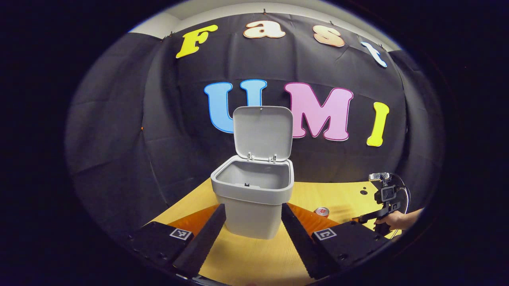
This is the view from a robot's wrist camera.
Quick one: is the white bin lid under 40 centimetres wide?
Answer:
Yes
Say how far the red pop can @ [322, 211] is from the white bin lid @ [262, 122]. (Unit: centimeters) No need to be exact.
Answer:
42 centimetres
